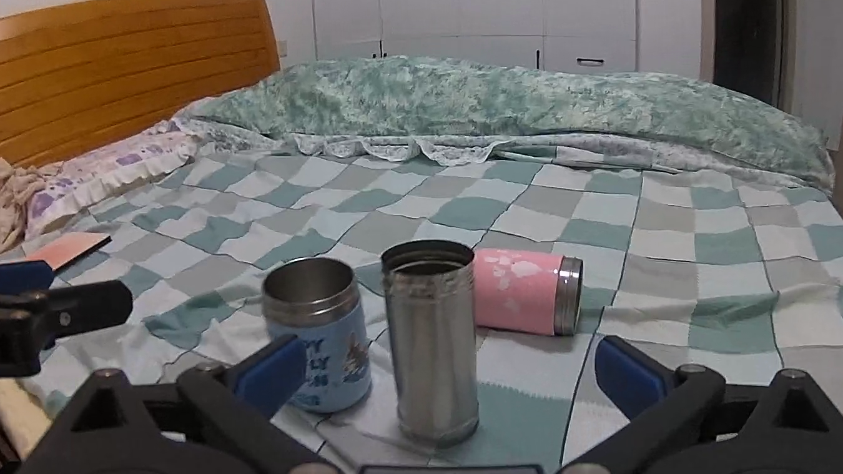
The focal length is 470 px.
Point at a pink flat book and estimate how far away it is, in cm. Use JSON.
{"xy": [73, 248], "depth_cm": 65.9}
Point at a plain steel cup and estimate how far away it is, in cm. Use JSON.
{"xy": [433, 341], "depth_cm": 29.8}
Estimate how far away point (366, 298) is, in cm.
51.3
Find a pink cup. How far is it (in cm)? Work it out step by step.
Location: (526, 291)
Edge pixels: (523, 332), (530, 252)
Size in pixels = sqrt((530 - 523)**2 + (332 - 252)**2) = 80 px
True size ~ 7.7 cm
Depth = focal length * true size / size in pixels = 470 * 7.7 / 80 = 45.2 cm
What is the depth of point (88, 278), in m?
0.565
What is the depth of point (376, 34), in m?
2.238
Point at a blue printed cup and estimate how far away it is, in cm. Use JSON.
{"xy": [320, 335], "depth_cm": 32.0}
